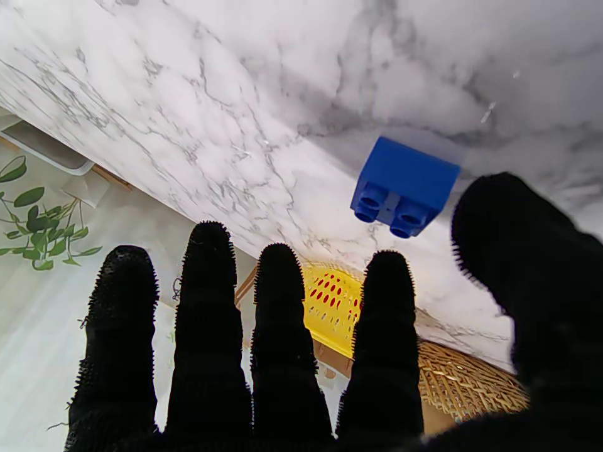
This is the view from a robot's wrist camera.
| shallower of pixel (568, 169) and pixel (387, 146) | pixel (568, 169) |
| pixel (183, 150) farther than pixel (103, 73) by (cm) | 5.8 |
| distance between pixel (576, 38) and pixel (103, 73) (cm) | 22.4 |
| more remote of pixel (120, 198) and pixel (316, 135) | pixel (120, 198) |
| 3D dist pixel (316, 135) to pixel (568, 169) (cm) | 9.0 |
